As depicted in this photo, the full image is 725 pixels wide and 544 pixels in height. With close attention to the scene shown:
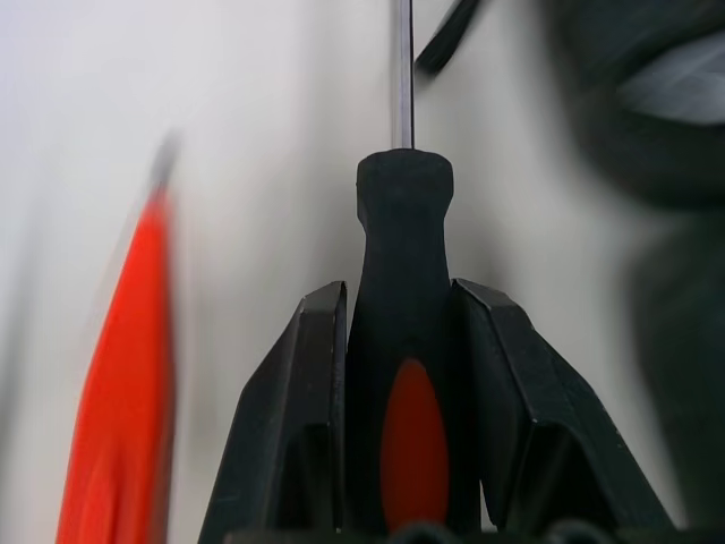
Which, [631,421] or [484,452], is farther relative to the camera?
[631,421]

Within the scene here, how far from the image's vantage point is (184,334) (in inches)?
4.06

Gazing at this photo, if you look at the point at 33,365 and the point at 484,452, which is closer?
the point at 484,452

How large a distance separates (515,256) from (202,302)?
0.075 m

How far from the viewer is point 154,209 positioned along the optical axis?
0.111 meters

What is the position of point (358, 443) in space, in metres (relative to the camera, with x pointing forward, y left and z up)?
(0.075, 0.001, -0.028)

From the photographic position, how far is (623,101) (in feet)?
0.354

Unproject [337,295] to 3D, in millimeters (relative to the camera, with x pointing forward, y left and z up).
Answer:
(90, 5, -4)

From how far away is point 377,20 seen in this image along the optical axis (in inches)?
5.04

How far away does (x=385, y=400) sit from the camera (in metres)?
0.077

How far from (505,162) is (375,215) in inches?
1.60

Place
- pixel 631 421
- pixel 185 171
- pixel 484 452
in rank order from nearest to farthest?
pixel 484 452 → pixel 631 421 → pixel 185 171

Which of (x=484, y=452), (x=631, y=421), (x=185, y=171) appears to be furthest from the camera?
(x=185, y=171)

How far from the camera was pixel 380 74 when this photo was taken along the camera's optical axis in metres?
0.122

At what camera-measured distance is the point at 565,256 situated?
105 mm

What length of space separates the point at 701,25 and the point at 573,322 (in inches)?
2.93

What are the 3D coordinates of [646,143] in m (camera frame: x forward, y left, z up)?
(0.106, -0.068, 0.031)

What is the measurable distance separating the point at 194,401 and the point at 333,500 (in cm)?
4.6

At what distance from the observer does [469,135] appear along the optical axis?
115 millimetres

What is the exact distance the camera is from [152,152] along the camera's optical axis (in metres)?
0.116

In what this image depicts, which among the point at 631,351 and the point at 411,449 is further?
the point at 631,351

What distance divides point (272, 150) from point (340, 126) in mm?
19

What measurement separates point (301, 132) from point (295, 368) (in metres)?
0.073
